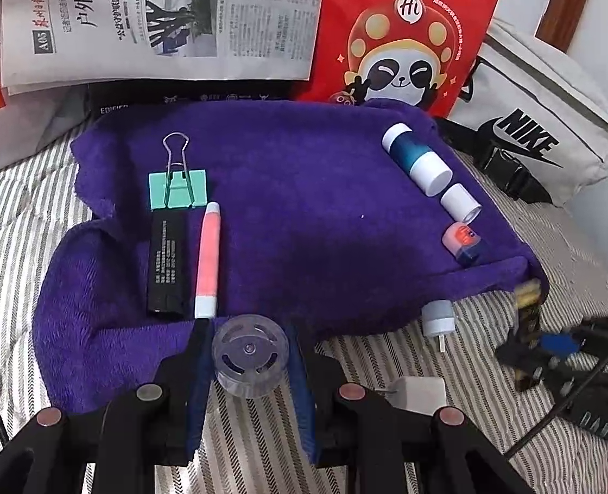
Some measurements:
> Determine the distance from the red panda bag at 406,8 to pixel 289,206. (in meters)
0.247 meters
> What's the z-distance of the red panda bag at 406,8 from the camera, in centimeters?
26.9 centimeters
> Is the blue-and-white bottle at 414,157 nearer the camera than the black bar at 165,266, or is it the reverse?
The black bar
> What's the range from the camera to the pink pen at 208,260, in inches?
7.5 inches
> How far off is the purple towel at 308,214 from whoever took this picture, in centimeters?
25.4 centimeters
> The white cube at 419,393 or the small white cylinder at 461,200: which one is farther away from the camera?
The small white cylinder
